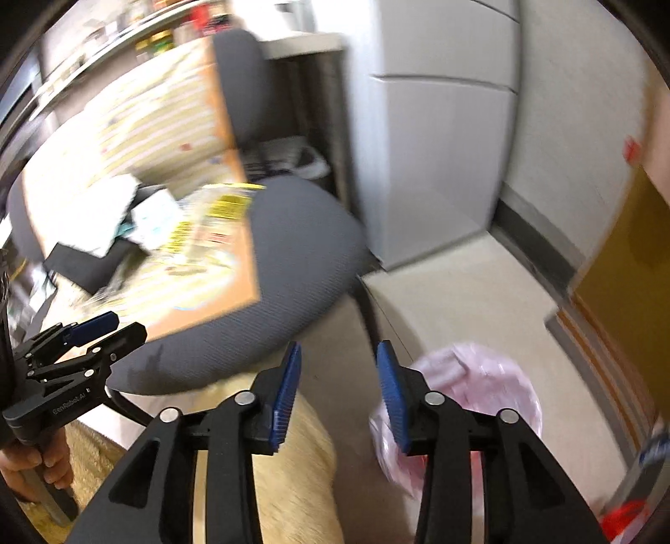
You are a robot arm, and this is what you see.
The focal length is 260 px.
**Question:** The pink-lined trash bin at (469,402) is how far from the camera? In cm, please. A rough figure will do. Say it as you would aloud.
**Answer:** forty-two centimetres

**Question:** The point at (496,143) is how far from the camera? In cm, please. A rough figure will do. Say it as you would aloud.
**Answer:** sixty-two centimetres

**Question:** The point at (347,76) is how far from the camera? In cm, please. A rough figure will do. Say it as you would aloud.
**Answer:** fifty-one centimetres

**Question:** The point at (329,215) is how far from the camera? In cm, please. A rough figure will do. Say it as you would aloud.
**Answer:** thirty-one centimetres

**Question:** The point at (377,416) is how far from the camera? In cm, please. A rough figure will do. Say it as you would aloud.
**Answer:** thirty-eight centimetres

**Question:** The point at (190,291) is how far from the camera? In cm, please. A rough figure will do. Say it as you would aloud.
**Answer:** twenty-seven centimetres

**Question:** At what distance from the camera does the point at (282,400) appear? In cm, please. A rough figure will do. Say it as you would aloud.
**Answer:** eight centimetres

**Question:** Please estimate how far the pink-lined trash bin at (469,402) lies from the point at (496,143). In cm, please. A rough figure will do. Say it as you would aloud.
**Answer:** seventy-five centimetres

